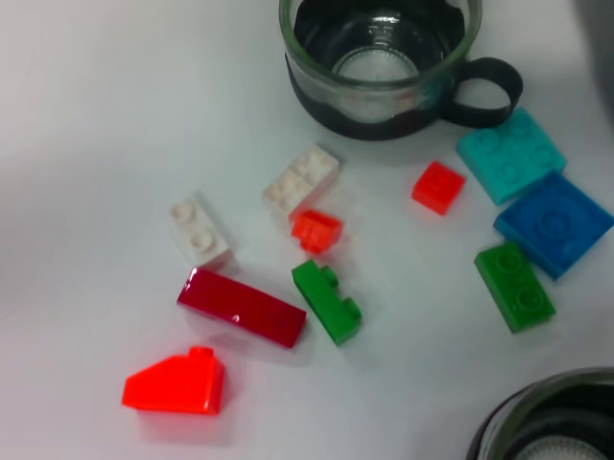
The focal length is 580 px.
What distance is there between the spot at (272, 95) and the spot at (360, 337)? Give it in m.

0.117 m

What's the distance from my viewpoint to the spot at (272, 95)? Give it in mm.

263 mm

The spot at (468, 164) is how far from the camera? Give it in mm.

237 mm

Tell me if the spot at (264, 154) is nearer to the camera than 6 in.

no

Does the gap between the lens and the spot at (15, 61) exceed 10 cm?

yes

